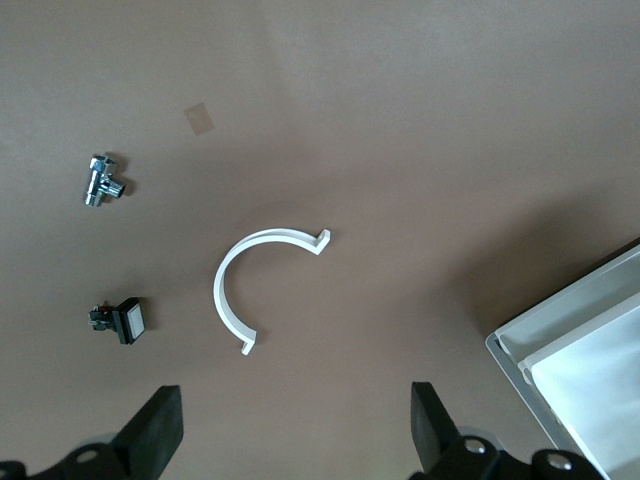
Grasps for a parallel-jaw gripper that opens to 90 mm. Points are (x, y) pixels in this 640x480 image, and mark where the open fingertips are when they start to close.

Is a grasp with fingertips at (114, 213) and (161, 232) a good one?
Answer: No

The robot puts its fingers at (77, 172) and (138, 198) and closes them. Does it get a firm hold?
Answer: Yes

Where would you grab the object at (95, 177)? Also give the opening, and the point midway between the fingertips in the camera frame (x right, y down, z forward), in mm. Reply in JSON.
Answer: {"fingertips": [[82, 174], [134, 194]], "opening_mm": 58, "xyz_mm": [-244, -68, 438]}

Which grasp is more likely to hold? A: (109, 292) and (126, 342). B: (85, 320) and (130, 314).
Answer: A

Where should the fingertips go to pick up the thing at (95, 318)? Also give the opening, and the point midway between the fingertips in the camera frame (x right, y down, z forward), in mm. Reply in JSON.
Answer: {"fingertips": [[87, 320], [148, 316]], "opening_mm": 79, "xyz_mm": [-264, 96, 496]}

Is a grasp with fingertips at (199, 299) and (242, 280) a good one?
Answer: Yes

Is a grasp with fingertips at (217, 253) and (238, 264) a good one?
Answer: Yes

